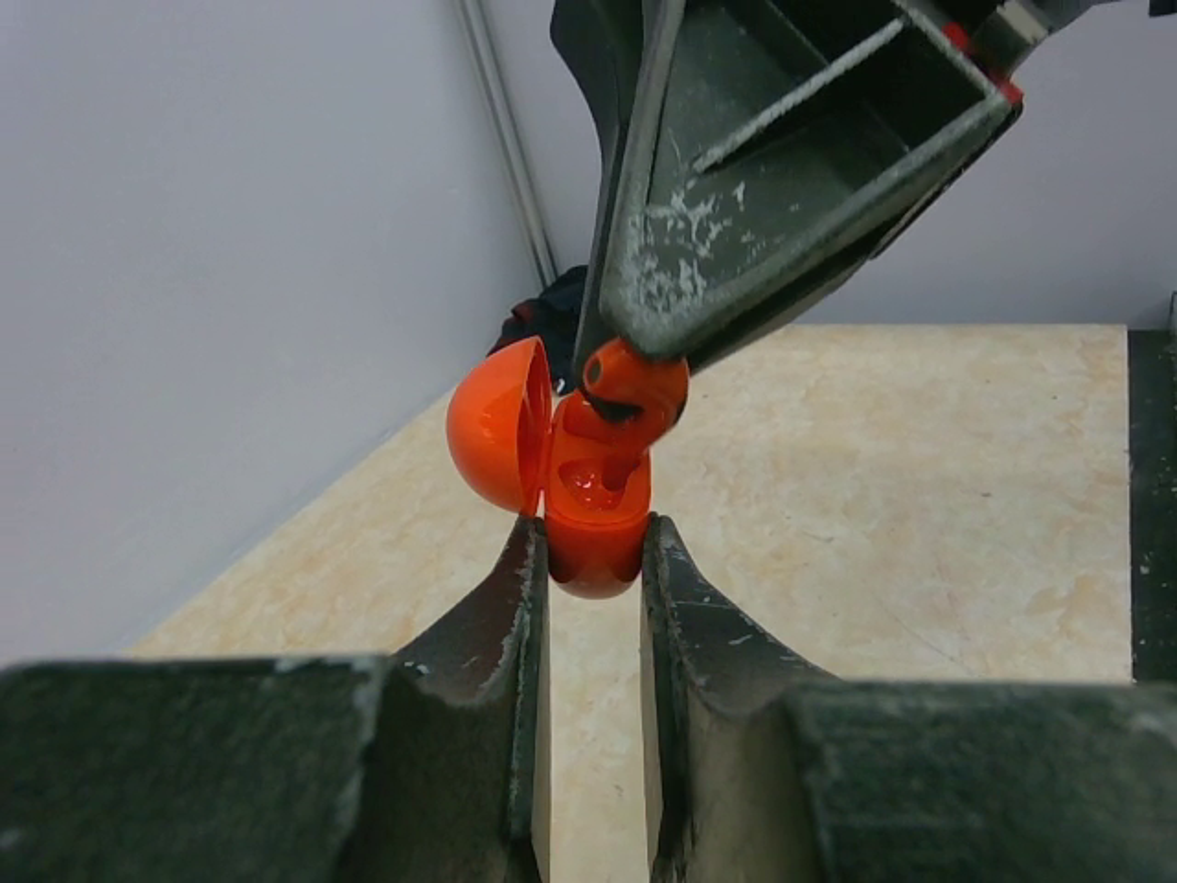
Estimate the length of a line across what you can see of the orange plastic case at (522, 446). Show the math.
True size ≈ 3.9 cm
Endpoints: (447, 426), (650, 481)
Size in pixels = sqrt((650 - 447)^2 + (481 - 426)^2) = 210 px
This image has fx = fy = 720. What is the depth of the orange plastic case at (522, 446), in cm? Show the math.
Depth = focal length * true size / size in pixels = 720 * 3.9 / 210 = 13.4 cm
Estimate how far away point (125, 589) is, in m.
0.62
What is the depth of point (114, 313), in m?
0.59
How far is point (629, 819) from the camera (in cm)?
37.8
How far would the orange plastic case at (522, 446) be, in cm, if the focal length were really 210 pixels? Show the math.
Depth = focal length * true size / size in pixels = 210 * 3.9 / 210 = 3.9 cm
